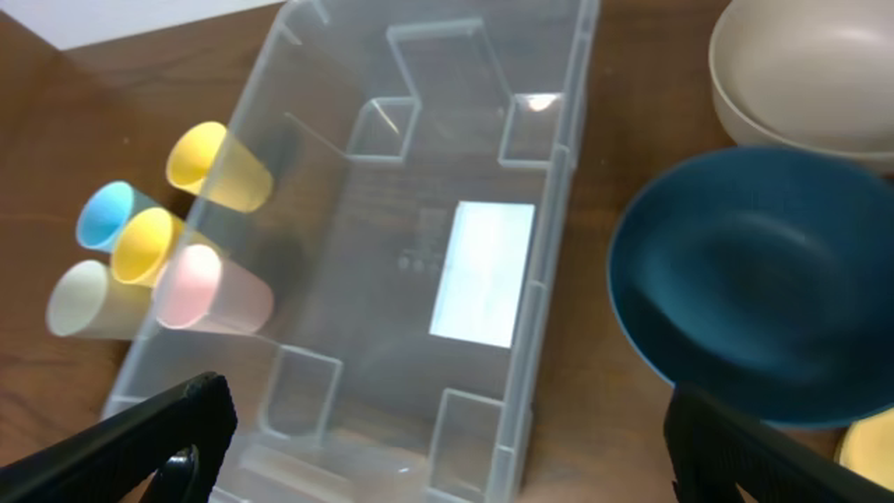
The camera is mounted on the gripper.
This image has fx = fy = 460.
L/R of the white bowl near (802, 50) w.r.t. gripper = right
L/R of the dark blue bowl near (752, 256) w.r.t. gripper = right
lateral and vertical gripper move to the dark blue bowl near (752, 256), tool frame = right by 21.5 centimetres / down by 6.3 centimetres
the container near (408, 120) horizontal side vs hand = left
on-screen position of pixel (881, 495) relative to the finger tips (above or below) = below
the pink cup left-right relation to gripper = left
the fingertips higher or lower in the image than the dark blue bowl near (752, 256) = lower
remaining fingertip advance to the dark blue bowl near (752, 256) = 21.4 centimetres
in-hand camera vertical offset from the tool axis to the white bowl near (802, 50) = up by 6.7 centimetres
